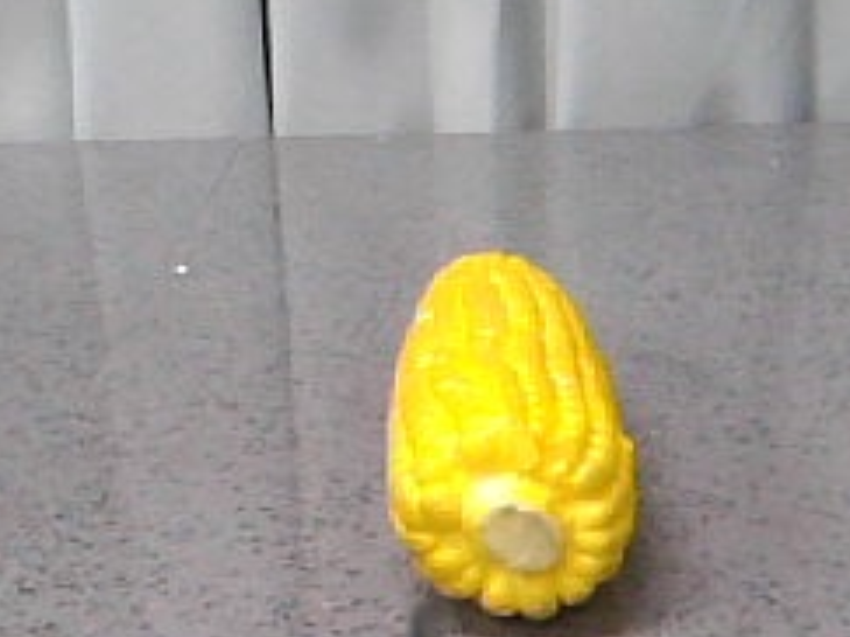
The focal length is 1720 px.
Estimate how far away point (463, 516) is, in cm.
33.7
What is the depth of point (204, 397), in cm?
48.4
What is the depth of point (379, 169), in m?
0.725
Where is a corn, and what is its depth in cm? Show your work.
Location: (505, 442)
Edge pixels: (390, 435), (627, 435)
Size in pixels = 627 - 390 = 237 px
Physical size ≈ 4.9 cm
Distance = focal length × physical size / size in pixels = 1720 × 4.9 / 237 = 35.6 cm
